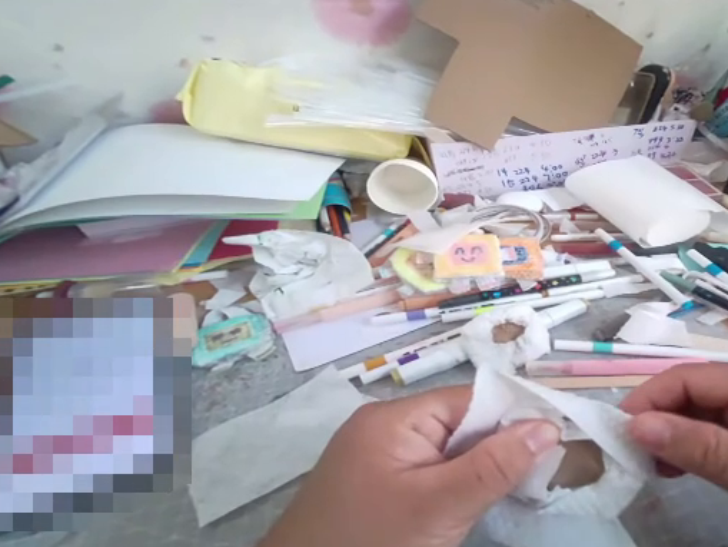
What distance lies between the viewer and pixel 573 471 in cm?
16.3

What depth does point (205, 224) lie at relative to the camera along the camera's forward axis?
512 millimetres

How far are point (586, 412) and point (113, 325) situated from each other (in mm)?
337

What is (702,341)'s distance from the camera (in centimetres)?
26.4

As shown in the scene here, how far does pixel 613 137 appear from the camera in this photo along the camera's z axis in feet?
1.406

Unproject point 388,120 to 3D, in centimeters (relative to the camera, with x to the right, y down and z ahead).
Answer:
(2.2, -19.2, 43.0)

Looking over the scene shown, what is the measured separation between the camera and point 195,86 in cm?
46.5

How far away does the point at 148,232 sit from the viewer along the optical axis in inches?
20.30

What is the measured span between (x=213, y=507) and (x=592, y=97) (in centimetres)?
54.2

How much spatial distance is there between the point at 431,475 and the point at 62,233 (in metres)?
0.482

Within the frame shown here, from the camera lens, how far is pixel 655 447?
136mm

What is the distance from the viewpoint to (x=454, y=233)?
35.5 centimetres

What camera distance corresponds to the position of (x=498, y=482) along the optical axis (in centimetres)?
15.0

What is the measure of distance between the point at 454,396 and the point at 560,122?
420 millimetres

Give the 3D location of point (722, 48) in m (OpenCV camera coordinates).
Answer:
(0.455, -0.401, 0.440)

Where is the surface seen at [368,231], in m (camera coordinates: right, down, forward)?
(0.008, -0.058, 0.488)
